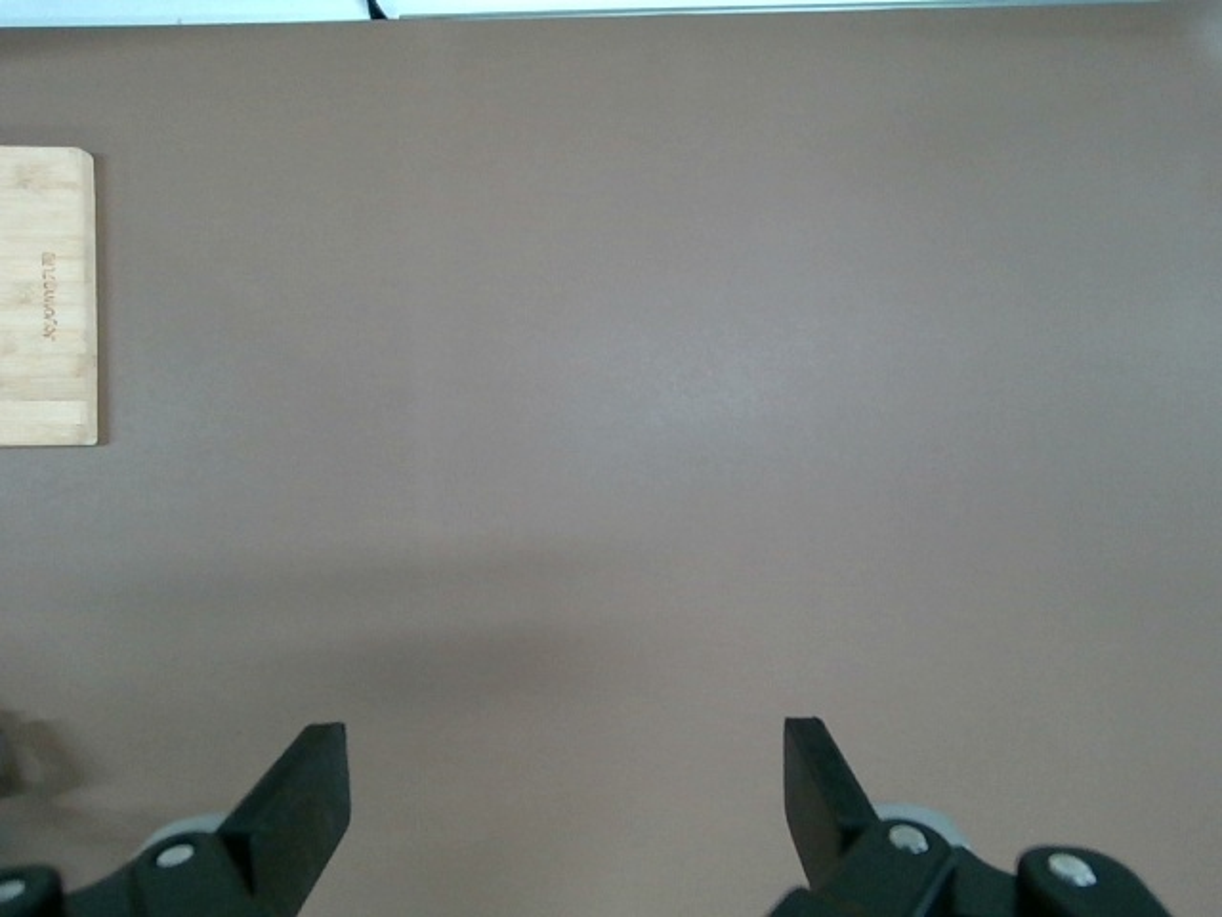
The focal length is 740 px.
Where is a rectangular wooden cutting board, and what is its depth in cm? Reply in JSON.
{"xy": [48, 281], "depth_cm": 58.6}
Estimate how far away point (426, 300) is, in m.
0.613
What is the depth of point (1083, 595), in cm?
62.8
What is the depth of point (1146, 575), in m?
0.629
